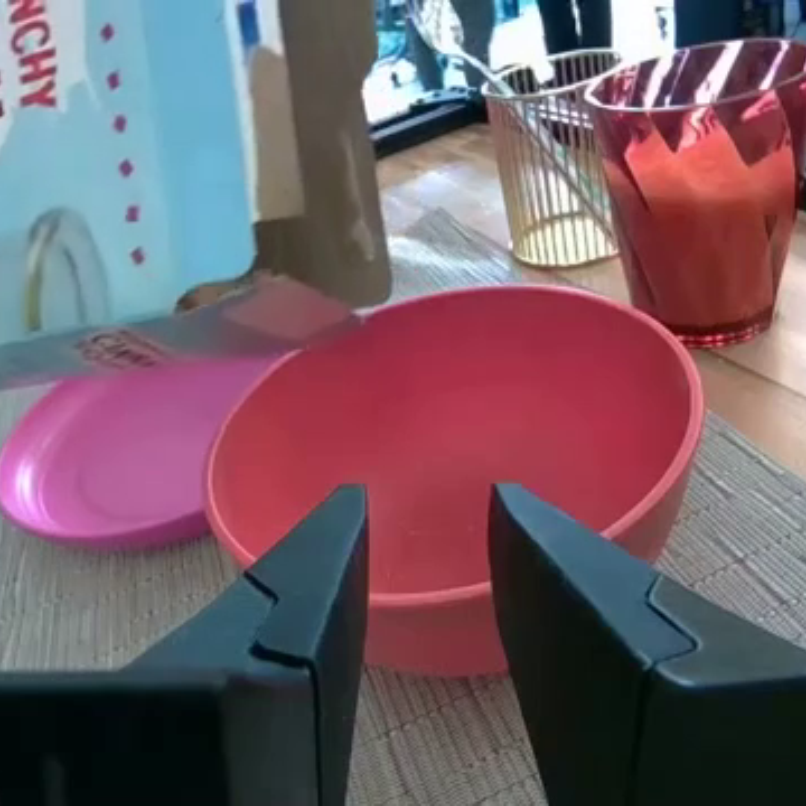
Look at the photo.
Operator: After exchanging the two side halves of this picture, would the right half contain the orange drink @ column 701, row 180?
[1] no
[2] yes
Robot: 1
Operator: If the image were cropped to keep only x >= width / 2, would the orange drink @ column 701, row 180 be cut out?
[1] no
[2] yes
Robot: 1
